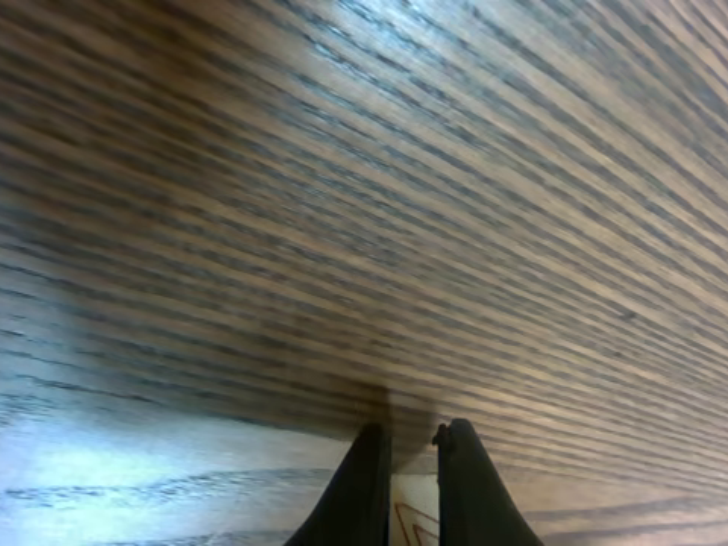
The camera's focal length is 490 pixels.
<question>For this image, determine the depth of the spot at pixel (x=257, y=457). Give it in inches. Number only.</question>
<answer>3.7</answer>
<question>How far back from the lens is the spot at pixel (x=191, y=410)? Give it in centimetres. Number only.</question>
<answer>8.6</answer>
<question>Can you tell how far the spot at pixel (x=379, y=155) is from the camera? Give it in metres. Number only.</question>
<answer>0.074</answer>
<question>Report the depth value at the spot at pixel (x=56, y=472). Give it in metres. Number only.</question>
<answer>0.086</answer>
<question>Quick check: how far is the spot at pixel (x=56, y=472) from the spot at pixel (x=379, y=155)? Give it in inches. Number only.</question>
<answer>2.9</answer>
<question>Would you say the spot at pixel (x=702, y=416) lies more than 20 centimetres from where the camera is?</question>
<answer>Nope.</answer>
